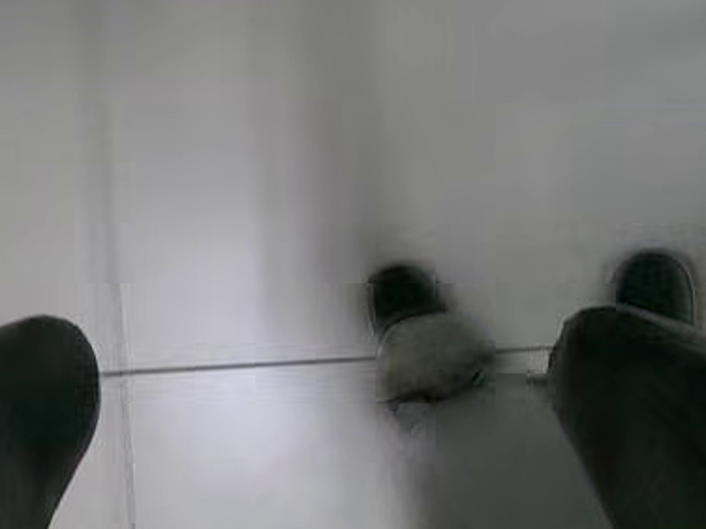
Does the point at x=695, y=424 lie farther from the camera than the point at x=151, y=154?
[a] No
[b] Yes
[a] No
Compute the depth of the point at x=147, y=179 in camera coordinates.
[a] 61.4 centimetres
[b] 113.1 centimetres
[a] 61.4 centimetres
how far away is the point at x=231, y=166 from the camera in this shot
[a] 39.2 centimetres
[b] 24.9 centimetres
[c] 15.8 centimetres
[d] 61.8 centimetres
[d] 61.8 centimetres
